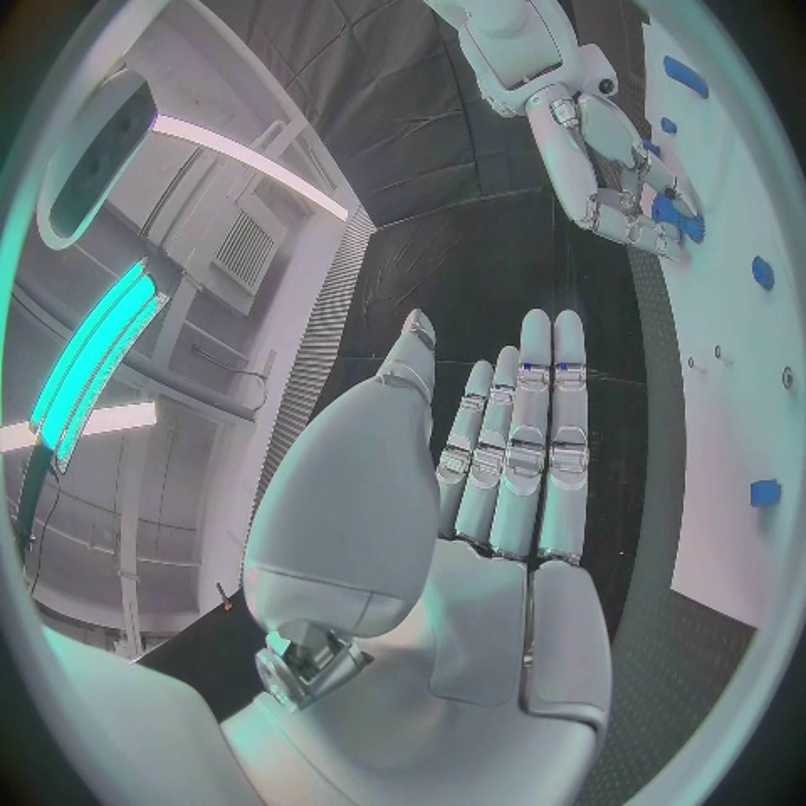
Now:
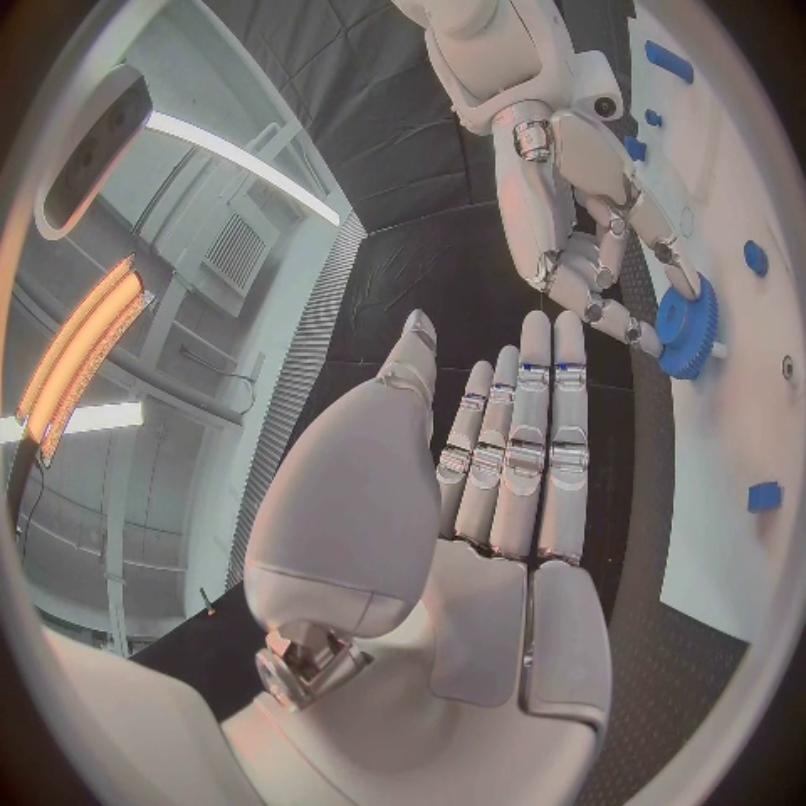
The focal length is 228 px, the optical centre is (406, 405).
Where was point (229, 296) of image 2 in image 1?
[239, 294]
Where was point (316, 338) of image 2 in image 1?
[327, 334]
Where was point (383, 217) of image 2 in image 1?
[393, 211]
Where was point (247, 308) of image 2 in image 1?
[257, 305]
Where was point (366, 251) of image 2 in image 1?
[376, 245]
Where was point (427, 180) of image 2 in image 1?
[435, 173]
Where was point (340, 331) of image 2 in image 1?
[351, 326]
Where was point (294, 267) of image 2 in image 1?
[303, 264]
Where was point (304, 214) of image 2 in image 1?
[312, 210]
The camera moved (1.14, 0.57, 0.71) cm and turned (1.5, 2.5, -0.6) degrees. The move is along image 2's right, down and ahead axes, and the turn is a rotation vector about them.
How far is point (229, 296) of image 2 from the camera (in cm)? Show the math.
Same point in image 1: (239, 294)
Lens distortion: too large to triangulate
Depth by eye ≈ 153.2 cm
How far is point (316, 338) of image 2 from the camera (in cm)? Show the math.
Same point in image 1: (327, 334)
Lens distortion: too large to triangulate
Depth by eye ≈ 129.9 cm
